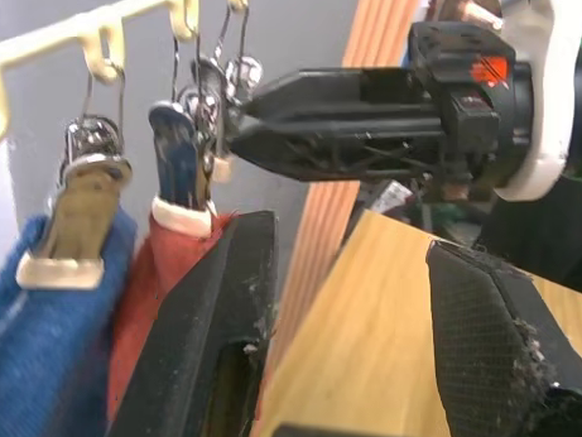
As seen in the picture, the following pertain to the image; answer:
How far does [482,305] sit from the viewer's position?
0.077m

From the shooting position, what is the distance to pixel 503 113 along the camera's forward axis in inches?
5.86

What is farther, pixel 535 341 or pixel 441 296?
pixel 441 296

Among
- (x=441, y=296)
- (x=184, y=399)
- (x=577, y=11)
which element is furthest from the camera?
(x=577, y=11)

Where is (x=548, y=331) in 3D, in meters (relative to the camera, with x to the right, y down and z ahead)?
(0.037, 0.016, 0.068)

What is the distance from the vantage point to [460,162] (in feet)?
0.509

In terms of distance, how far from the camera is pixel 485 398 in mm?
70

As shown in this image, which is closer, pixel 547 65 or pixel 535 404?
pixel 535 404

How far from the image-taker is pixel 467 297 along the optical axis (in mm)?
82

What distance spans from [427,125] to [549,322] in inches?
3.64

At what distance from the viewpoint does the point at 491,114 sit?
0.145 metres

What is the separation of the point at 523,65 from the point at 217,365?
0.460 feet

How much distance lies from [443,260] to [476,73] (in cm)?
8.1

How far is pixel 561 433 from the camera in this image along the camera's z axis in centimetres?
6.1

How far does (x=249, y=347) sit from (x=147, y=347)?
0.52 inches

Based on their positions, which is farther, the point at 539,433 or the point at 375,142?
the point at 375,142

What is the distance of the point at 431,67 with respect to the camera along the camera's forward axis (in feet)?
0.503

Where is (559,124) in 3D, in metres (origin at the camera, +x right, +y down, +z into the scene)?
(0.085, -0.030, 0.150)

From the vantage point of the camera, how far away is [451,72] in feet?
0.492

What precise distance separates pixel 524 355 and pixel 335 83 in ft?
0.393

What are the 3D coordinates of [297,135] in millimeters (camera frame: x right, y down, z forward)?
(2, -25, 149)

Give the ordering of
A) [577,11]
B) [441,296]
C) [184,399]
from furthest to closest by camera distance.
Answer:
1. [577,11]
2. [441,296]
3. [184,399]

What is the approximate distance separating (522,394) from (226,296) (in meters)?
0.042
